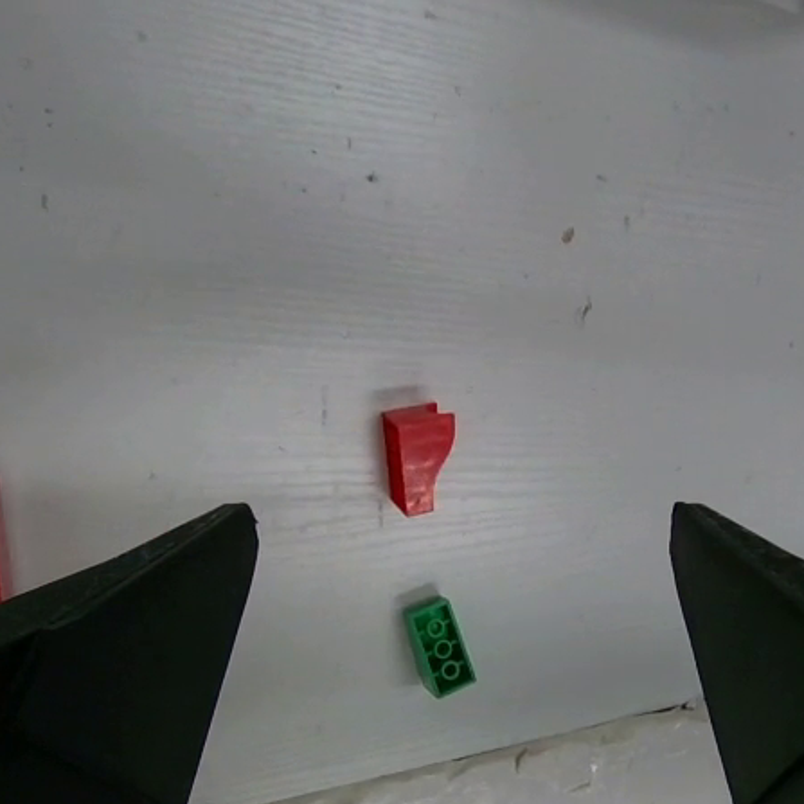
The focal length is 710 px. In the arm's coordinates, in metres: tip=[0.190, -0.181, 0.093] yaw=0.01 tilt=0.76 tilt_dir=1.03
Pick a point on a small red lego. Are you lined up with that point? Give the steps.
Small red lego: pixel (418, 432)
Where the gripper would land if lowered vertically: (348, 430)
Gap right in the image ≈ 0.019 m
Gap up in the image ≈ 0.001 m
Image right, in the arm's axes = (cos(yaw), sin(yaw)) = (cos(0.01), sin(0.01)) = (1.000, 0.010)
Image up, in the arm's axes = (-sin(yaw), cos(yaw)) = (-0.010, 1.000)
Move = gap right · image right + gap up · image up = 0.019 · (1.000, 0.010) + 0.001 · (-0.010, 1.000) = (0.019, 0.001) m
New position = tip + move = (0.190, -0.181) + (0.019, 0.001) = (0.209, -0.180) m
Distance to move = √(0.019² + 0.001²) = 0.019 m
Lined up (within 0.02 m)? 0.019 < 0.02, so yes
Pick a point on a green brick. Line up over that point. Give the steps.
Green brick: pixel (434, 630)
Where the gripper would land if lowered vertically: (348, 430)
Gap right in the image ≈ 0.026 m
Gap up in the image ≈ -0.075 m
Image right, in the arm's axes = (cos(yaw), sin(yaw)) = (cos(0.01), sin(0.01)) = (1.000, 0.010)
Image up, in the arm's axes = (-sin(yaw), cos(yaw)) = (-0.010, 1.000)
Move = gap right · image right + gap up · image up = 0.026 · (1.000, 0.010) + (-0.075) · (-0.010, 1.000) = (0.027, -0.075) m
New position = tip + move = (0.190, -0.181) + (0.027, -0.075) = (0.217, -0.256) m
Distance to move = √(0.027² + (-0.075)²) = 0.080 m
Lined up already (within 0.02 m)? 0.080 ≥ 0.02, so no
